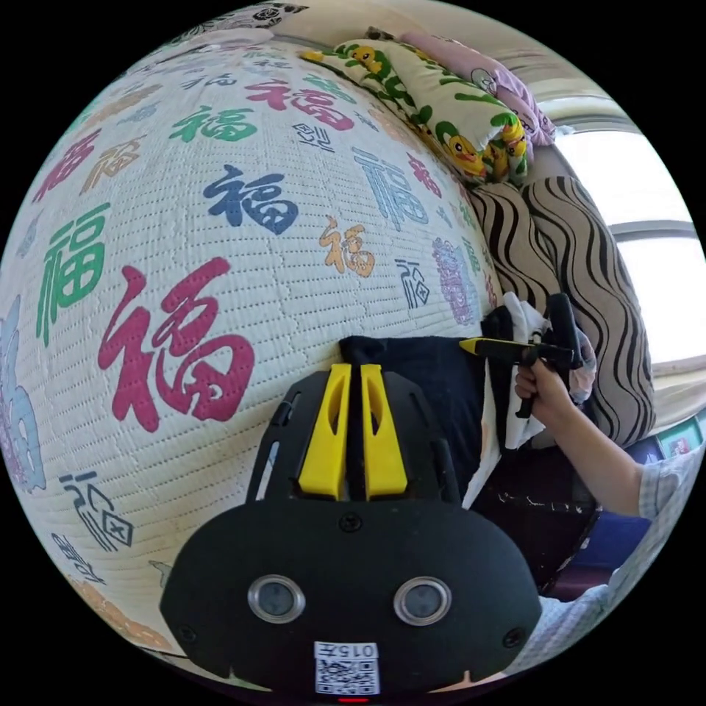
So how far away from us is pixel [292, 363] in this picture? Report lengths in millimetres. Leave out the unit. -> 139
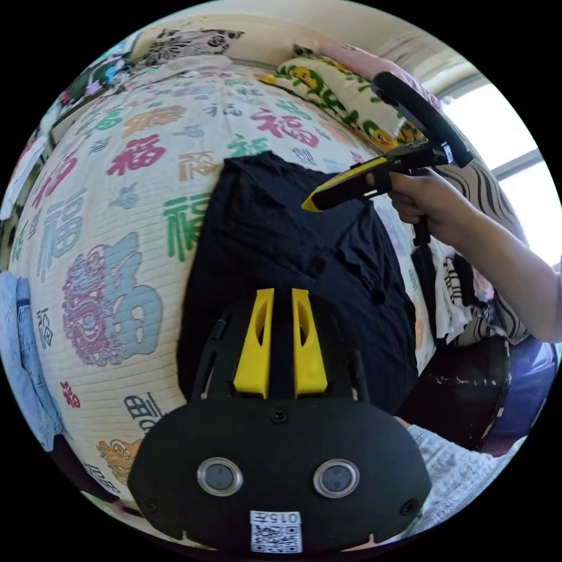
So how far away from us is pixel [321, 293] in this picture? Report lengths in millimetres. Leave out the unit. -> 237
